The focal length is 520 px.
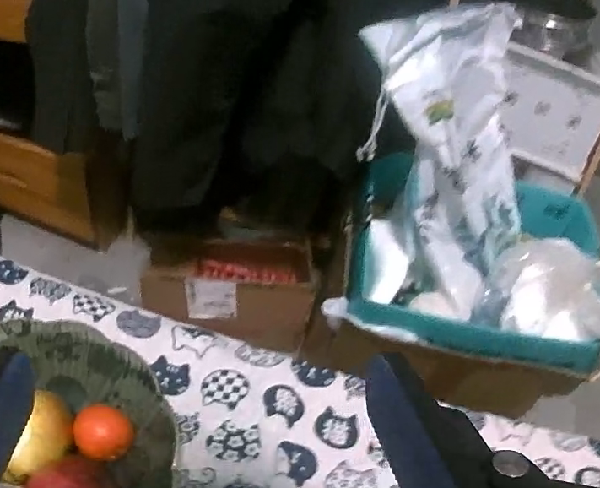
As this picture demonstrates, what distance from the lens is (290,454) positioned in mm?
390

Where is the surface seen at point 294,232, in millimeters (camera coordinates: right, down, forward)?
(-9, -20, 914)

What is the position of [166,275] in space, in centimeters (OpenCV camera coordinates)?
(-20.1, 4.9, 77.3)

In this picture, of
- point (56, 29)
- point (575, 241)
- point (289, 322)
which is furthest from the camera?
point (289, 322)

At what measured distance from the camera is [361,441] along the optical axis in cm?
41.0

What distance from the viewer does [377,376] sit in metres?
0.117

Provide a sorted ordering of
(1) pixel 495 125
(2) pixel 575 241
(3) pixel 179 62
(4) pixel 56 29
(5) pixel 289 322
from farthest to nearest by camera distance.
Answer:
(5) pixel 289 322 > (2) pixel 575 241 > (1) pixel 495 125 > (4) pixel 56 29 > (3) pixel 179 62

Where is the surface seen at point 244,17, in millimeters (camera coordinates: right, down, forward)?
(-50, -229, 492)

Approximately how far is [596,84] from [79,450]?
2.501ft

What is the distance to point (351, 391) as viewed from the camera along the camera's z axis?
43.2 centimetres

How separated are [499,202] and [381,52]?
290 millimetres

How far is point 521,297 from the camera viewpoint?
22.99 inches

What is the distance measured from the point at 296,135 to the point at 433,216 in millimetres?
201

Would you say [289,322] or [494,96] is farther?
[289,322]

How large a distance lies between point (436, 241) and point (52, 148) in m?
0.527

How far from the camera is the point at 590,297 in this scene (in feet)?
1.851

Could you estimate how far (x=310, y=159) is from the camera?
0.665 meters

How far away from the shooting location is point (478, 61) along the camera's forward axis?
571 mm

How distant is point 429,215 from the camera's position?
23.69 inches

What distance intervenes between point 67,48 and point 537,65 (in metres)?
0.633

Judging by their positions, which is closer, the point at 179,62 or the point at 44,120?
the point at 179,62

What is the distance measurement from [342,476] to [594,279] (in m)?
0.376

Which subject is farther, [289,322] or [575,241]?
[289,322]
